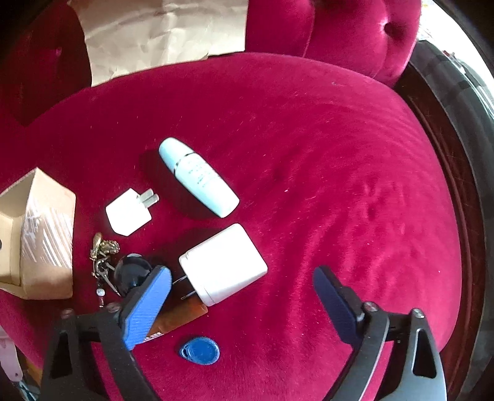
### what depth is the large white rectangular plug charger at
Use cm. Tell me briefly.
I'd estimate 12.6 centimetres.

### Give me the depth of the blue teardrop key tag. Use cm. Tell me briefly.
Somewhere near 12.4 centimetres.

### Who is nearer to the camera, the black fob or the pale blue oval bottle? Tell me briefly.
That would be the black fob.

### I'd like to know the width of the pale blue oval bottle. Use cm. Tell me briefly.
It measures about 2.6 centimetres.

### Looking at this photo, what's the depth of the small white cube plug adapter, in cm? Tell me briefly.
Estimated at 13.3 centimetres.

